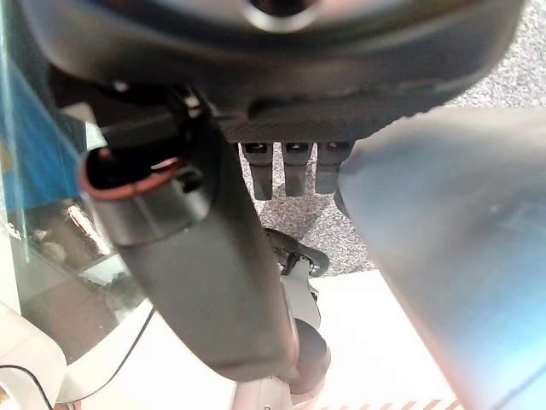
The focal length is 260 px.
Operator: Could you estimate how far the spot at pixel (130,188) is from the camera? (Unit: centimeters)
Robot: approximately 5.9 centimeters
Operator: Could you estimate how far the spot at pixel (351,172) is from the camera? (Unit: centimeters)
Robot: approximately 13.1 centimeters
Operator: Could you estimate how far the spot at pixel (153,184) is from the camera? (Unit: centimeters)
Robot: approximately 6.0 centimeters
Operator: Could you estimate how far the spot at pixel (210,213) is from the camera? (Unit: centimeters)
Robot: approximately 6.6 centimeters
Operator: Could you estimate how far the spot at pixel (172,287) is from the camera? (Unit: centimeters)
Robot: approximately 7.5 centimeters
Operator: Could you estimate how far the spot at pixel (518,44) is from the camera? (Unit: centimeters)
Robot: approximately 46.0 centimeters
